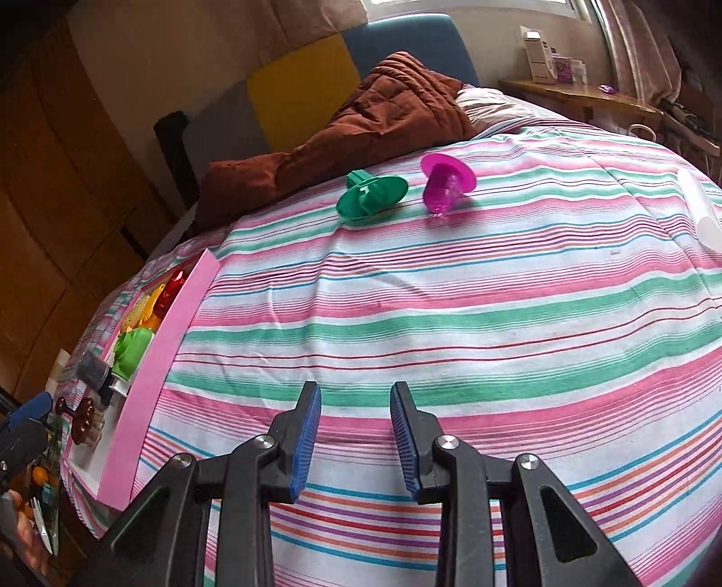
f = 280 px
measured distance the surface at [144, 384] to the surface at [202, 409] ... 7.2 cm
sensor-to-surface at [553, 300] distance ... 13.5 cm
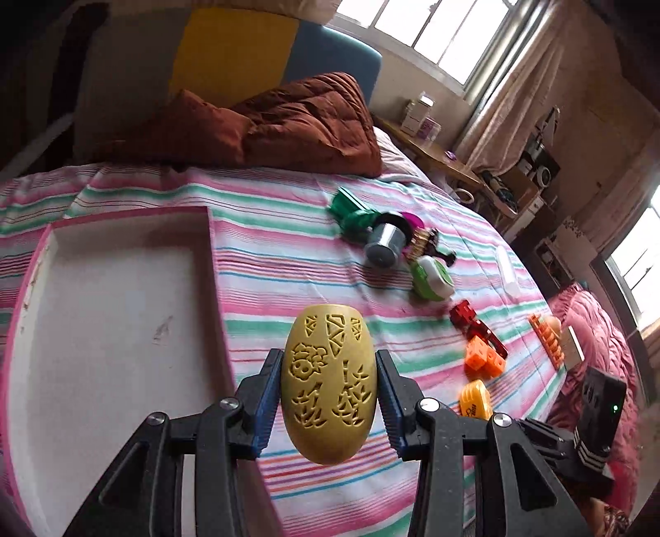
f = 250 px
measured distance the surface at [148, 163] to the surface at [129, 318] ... 25.7 cm
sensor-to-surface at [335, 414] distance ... 8.9 cm
